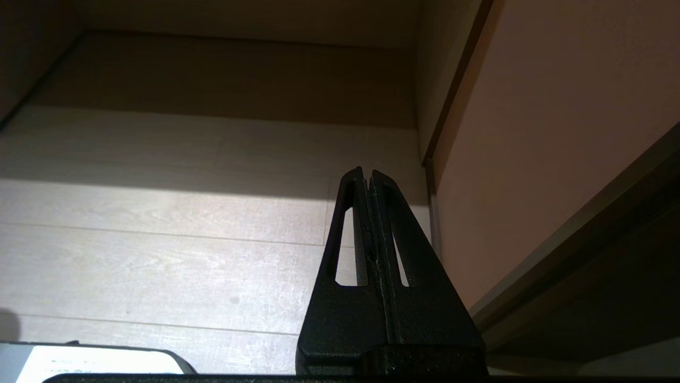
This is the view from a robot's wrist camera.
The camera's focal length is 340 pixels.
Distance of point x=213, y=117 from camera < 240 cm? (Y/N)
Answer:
Y
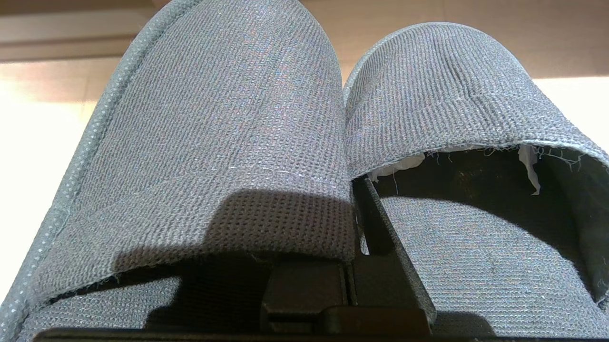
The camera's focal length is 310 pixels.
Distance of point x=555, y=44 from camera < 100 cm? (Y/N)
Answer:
Y
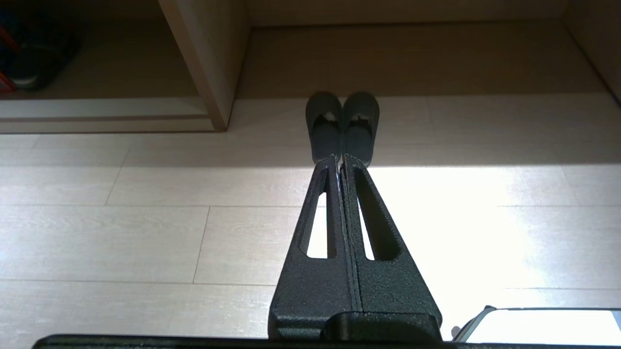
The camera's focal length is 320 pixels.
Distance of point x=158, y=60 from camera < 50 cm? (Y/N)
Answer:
N
